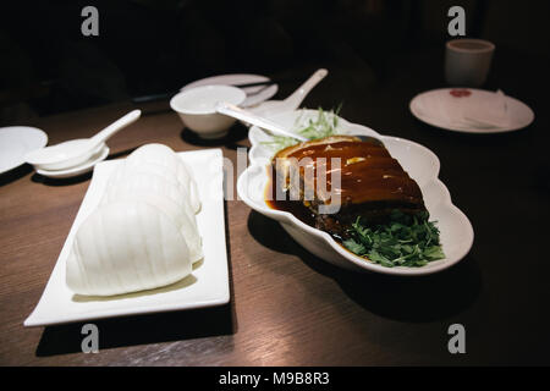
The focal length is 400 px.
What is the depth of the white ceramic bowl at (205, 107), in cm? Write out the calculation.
Edges: (170, 100), (245, 100)
Actual size: about 11.0 cm
Apparent size = 245 - 170 = 75 px
Depth = focal length * actual size / apparent size = 400 * 11.0 / 75 = 58.7 cm
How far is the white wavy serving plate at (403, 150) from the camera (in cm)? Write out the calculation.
Edges: (241, 172), (472, 245)
Actual size: about 23.0 cm
Apparent size = sqrt((472 - 241)^2 + (245 - 172)^2) = 242 px
Depth = focal length * actual size / apparent size = 400 * 23.0 / 242 = 38.0 cm
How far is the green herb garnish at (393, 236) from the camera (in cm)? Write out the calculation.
Edges: (342, 240), (440, 241)
Actual size: about 8.5 cm
Apparent size = sqrt((440 - 342)^2 + (241 - 240)^2) = 98 px
Depth = focal length * actual size / apparent size = 400 * 8.5 / 98 = 34.7 cm
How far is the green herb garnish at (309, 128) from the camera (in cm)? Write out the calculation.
Edges: (260, 142), (339, 120)
Actual size: about 10.9 cm
Apparent size = sqrt((339 - 260)^2 + (142 - 120)^2) = 82 px
Depth = focal length * actual size / apparent size = 400 * 10.9 / 82 = 53.2 cm
